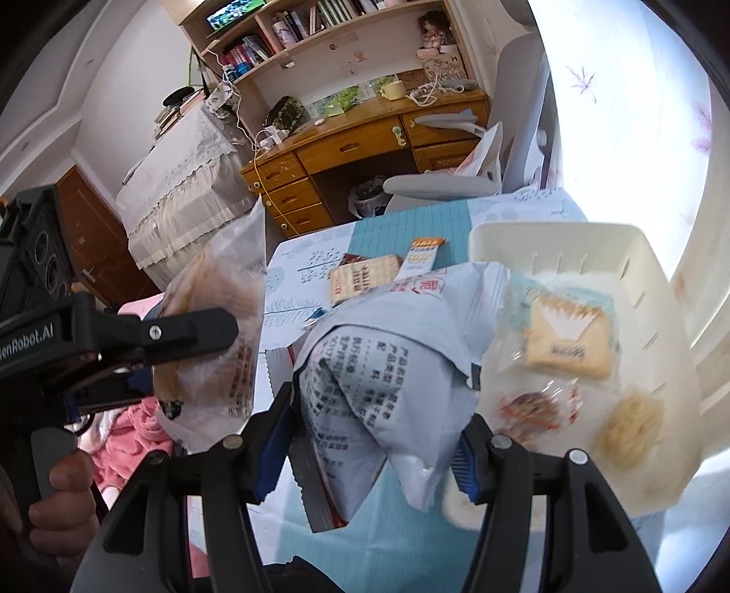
Point to a crumpled white snack bag. 388,347
